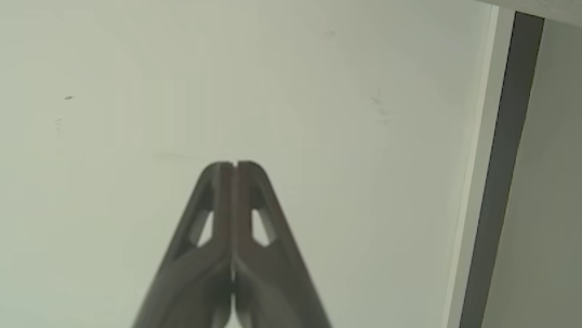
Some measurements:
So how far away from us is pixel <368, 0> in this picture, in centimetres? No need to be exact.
Its depth is about 62 cm.
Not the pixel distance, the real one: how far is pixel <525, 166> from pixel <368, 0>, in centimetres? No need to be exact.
The distance is about 32 cm.
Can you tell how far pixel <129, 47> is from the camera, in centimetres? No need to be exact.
Looks like 59 cm.
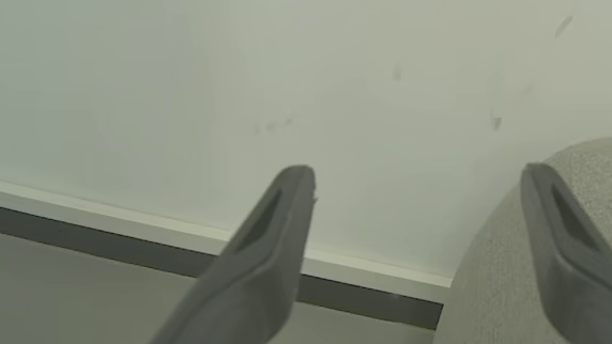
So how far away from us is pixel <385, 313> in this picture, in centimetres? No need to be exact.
Its depth is about 53 cm.
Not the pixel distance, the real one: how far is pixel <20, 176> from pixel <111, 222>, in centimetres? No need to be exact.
The distance is about 11 cm.
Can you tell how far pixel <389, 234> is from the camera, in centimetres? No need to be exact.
Looks like 49 cm.
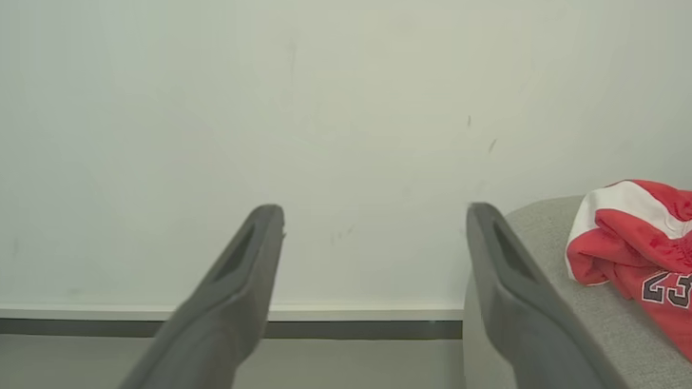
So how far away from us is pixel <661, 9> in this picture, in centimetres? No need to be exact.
Its depth is about 52 cm.
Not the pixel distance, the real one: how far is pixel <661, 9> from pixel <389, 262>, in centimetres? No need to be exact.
The distance is about 50 cm.
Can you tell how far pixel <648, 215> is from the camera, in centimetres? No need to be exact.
Looks like 32 cm.
